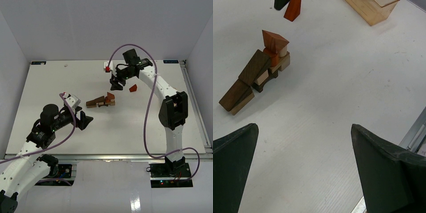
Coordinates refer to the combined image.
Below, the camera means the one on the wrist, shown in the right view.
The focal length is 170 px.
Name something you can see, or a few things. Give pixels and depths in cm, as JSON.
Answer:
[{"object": "tower", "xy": [257, 73], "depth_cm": 31.1}, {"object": "pale wooden slab", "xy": [373, 10], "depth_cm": 48.8}, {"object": "loose reddish block", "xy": [292, 10], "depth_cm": 46.5}]

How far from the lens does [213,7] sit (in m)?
0.447

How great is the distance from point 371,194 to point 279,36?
1.013 ft

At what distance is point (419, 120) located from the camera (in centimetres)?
41.9

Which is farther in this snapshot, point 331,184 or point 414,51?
point 414,51

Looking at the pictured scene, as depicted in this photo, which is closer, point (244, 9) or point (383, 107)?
point (383, 107)

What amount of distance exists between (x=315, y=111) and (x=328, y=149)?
0.084m

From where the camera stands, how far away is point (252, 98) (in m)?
0.362

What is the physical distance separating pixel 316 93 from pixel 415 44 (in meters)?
0.348

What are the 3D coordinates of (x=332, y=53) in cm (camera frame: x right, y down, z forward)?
(3.2, -13.7, 45.3)

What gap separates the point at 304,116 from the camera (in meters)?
0.370

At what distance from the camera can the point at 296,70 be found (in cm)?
41.3

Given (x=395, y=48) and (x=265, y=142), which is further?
(x=395, y=48)

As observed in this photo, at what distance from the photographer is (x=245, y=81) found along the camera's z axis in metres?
0.311

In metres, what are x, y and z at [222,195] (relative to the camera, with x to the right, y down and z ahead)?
(-0.052, 0.047, 0.089)

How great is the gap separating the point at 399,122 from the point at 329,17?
34.9 cm

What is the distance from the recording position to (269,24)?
1.498 feet

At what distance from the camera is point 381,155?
0.285 ft
